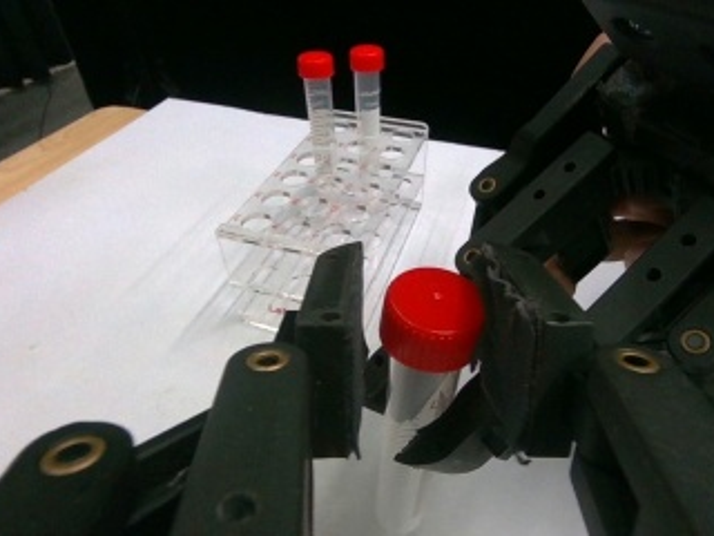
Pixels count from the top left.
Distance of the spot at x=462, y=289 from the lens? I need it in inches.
approximately 3.7 in
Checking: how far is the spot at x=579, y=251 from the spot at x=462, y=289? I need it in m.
approximately 0.070 m
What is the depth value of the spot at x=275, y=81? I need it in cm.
approximately 113.0 cm
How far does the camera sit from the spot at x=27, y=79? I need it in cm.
approximately 212.8 cm
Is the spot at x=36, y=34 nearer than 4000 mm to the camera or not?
yes
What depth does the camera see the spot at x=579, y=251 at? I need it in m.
approximately 0.145 m
